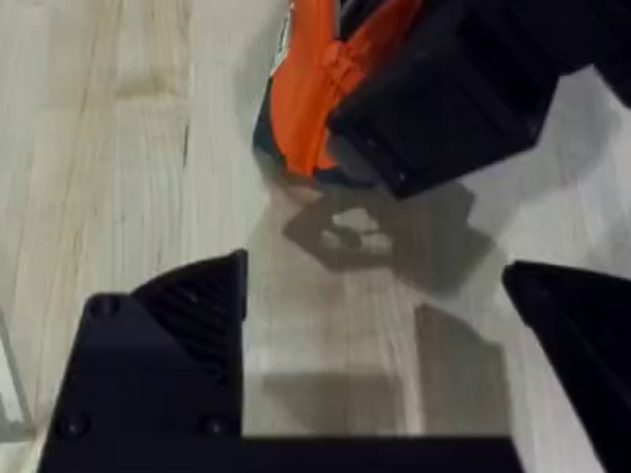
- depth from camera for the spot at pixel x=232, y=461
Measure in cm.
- 10.4 cm.
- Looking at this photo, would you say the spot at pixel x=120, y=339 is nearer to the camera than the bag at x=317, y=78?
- yes
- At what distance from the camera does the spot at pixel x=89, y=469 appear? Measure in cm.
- Maybe 10.4 cm.
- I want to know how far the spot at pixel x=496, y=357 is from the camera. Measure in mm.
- Close to 314 mm.
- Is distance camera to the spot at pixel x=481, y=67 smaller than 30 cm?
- yes
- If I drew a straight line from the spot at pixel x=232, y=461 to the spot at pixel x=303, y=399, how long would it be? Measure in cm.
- approx 19.9 cm
